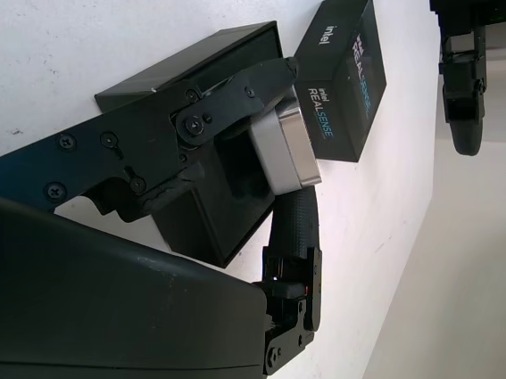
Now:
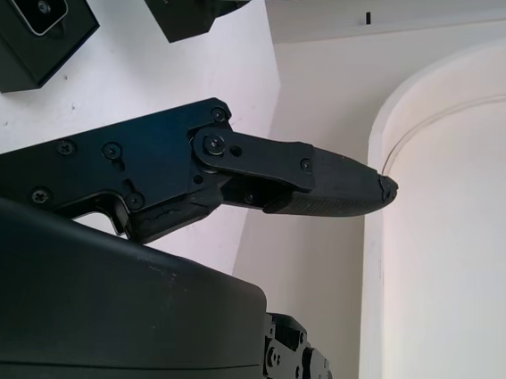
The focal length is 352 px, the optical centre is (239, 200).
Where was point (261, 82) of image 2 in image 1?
[419, 193]
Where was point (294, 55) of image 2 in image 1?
[443, 154]
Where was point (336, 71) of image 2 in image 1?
[498, 180]
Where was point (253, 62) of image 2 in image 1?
[416, 172]
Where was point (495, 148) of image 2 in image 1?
out of view
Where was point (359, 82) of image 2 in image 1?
out of view
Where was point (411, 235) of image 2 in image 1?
out of view
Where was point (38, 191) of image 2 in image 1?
on the gripper
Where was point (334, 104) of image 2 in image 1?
[493, 220]
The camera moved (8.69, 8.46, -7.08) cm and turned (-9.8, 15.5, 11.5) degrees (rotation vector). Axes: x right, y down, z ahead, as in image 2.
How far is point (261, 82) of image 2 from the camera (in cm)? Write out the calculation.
In image 1: (419, 193)
Lens distortion: small
With the camera's turn undone = (419, 193) rotated by (9.8, -15.5, -11.5) degrees = (304, 111)
Parallax in x = 304 - 261 = 43 px
Pixels from centre = 304 - 239 = 65 px
Depth = (focal length * move right - pixels from centre * move ahead) / parallax = (352 * 8.69 - 65 * (-7.08)) / 43 = (3058.88 - (-460.2)) / 43 = 3519.08 / 43 = 81.8 cm
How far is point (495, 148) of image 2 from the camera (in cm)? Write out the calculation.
In image 1: out of view, so can't triangulate
Estimated depth: about 90.1 cm
